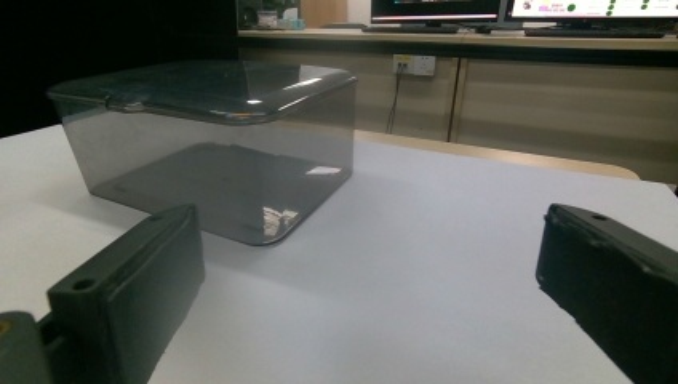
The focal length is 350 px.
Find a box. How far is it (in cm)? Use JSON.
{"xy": [216, 144], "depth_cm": 22.9}
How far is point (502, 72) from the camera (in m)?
1.342
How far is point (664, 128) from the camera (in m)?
1.212
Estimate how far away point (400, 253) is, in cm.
25.1
